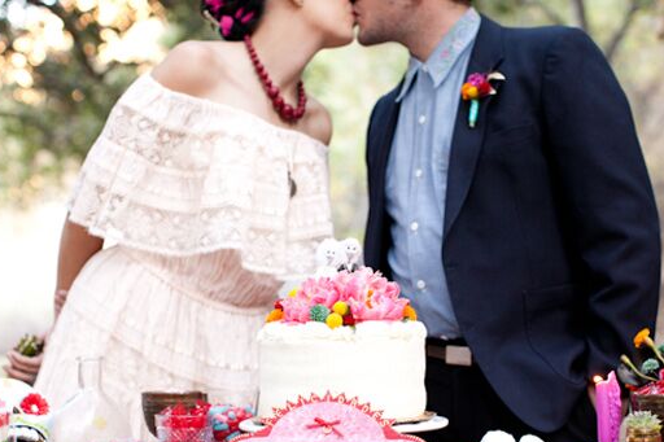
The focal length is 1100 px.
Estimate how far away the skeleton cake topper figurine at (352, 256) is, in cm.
254.1
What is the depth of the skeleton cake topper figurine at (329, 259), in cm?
252.9
